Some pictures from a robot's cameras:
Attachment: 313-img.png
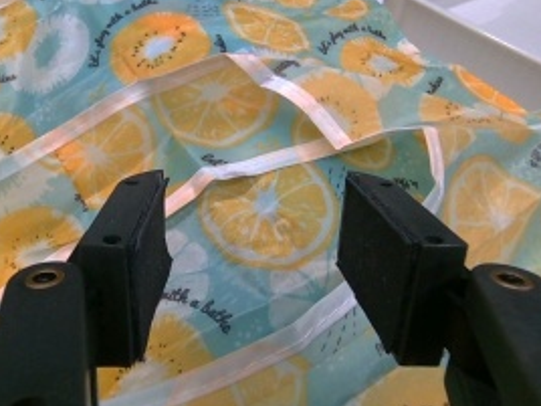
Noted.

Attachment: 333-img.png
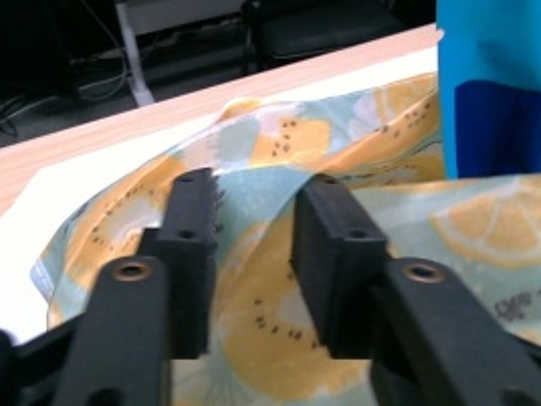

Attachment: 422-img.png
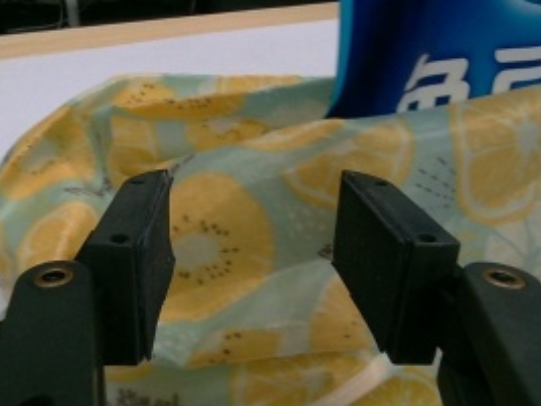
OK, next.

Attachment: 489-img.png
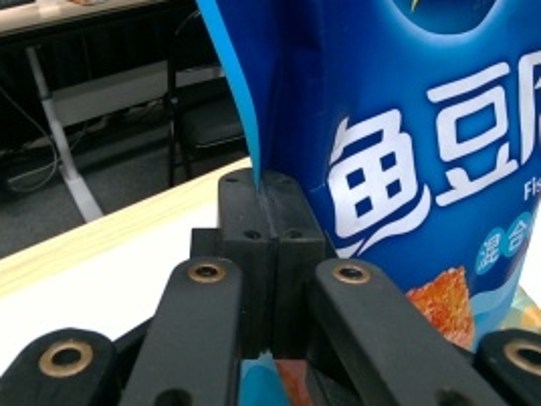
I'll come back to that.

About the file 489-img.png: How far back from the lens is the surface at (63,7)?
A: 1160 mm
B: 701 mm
A
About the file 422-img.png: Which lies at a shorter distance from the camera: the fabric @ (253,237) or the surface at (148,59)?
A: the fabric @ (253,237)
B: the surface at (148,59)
A
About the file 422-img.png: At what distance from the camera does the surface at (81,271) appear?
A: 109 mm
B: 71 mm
B
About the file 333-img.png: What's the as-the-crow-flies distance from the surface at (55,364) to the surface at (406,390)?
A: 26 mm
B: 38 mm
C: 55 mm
C
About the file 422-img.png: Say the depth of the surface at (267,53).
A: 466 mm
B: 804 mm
A
